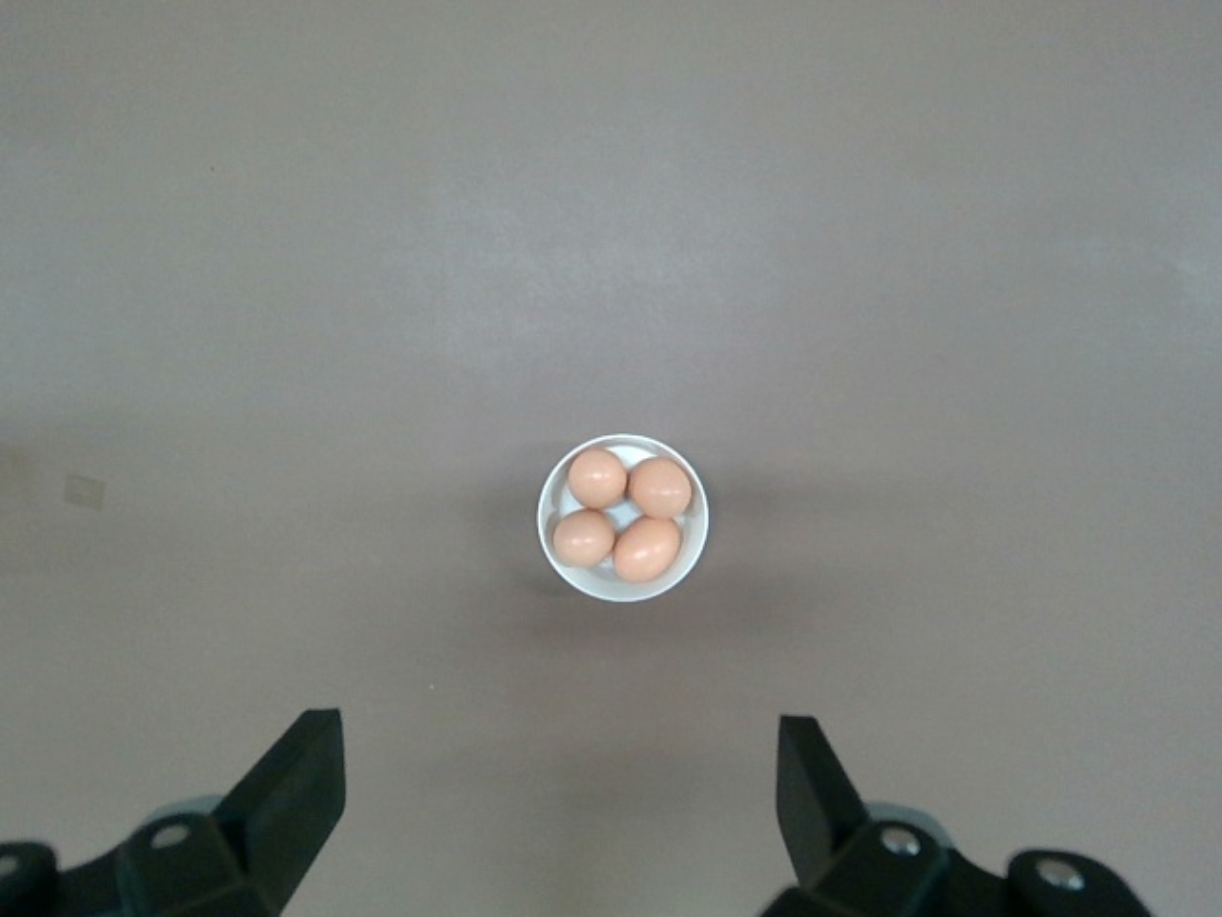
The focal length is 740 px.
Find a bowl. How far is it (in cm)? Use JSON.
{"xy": [596, 581], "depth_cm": 53.1}
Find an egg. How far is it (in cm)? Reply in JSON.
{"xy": [646, 549], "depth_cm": 51.7}
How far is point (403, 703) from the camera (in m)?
0.586
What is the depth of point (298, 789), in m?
0.128
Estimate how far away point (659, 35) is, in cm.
52.4
